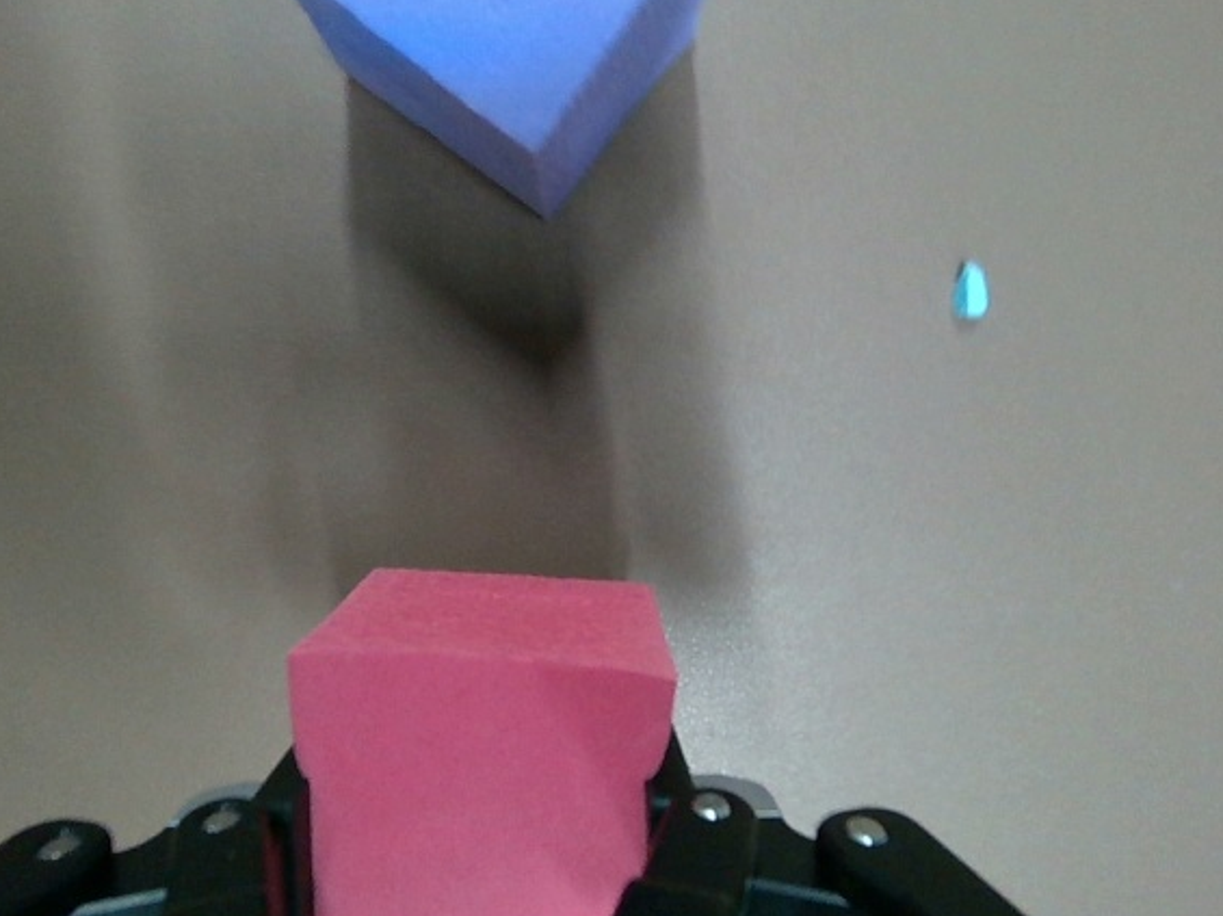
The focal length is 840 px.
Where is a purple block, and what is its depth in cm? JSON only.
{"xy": [511, 24], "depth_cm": 14.1}
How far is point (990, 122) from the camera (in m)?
0.196
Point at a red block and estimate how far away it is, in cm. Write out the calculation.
Location: (483, 717)
Opposite edges: (297, 754), (661, 754)
Size in pixels = 661 - 297 = 364 px
Real size ≈ 5.2 cm
Distance from the camera = focal length × real size / size in pixels = 840 × 5.2 / 364 = 12.0 cm
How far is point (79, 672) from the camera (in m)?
0.205
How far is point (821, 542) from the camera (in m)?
0.199
